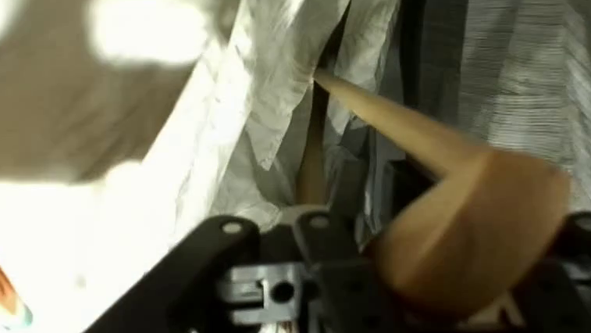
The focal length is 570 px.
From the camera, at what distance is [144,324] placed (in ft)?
0.310

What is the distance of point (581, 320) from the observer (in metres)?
0.090

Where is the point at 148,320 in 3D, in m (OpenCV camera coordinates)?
(-0.024, 0.025, 0.095)

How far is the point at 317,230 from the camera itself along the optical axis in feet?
0.401

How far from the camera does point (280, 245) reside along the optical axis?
0.125m

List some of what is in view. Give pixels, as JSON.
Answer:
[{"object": "wooden hanger", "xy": [460, 197]}, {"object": "pale shirt", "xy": [307, 3]}]

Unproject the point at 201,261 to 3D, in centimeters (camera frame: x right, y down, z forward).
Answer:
(-1.8, 1.8, 11.2)

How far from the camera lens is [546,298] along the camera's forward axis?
0.311 feet

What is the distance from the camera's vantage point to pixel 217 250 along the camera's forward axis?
115mm

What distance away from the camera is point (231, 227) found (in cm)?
12.4

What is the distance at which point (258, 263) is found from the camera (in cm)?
11.8
